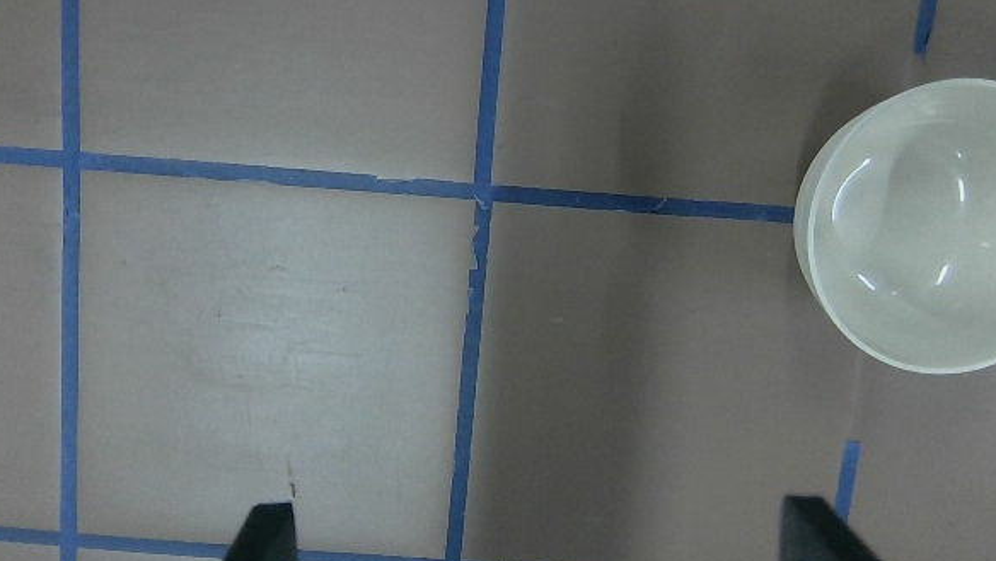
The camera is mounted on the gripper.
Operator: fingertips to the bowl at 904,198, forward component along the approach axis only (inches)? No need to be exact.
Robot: 12 inches.
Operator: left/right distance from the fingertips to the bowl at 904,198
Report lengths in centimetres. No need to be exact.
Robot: Right: 24 centimetres.
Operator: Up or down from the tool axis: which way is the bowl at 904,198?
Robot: Up.
